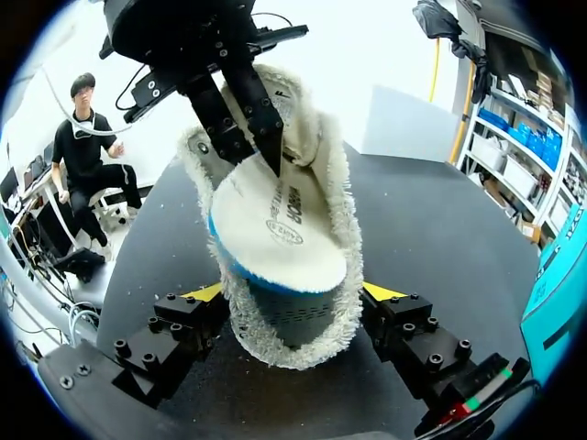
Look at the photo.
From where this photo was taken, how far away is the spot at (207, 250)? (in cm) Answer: 14.9cm
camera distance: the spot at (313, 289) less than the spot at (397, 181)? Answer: yes
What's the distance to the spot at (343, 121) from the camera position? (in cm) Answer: 38.0cm
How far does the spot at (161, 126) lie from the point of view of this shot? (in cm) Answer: 120.8cm
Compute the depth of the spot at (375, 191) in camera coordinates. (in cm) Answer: 23.7cm
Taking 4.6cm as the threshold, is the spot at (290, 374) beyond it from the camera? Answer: yes
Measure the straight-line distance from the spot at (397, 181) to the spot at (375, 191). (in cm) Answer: 6.7cm
